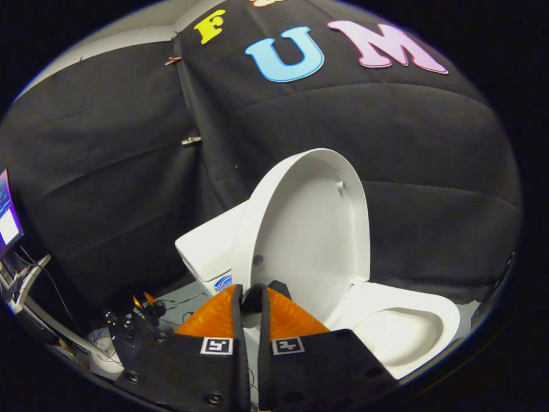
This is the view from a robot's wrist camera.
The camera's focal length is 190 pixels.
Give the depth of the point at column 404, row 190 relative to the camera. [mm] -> 518 millimetres
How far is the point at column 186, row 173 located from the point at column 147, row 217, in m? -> 0.344 metres
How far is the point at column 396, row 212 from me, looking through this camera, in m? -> 0.568 metres
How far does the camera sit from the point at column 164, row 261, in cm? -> 83.9 centimetres
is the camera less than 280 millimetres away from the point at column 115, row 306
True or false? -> false
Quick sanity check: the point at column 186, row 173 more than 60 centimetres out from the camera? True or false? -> true
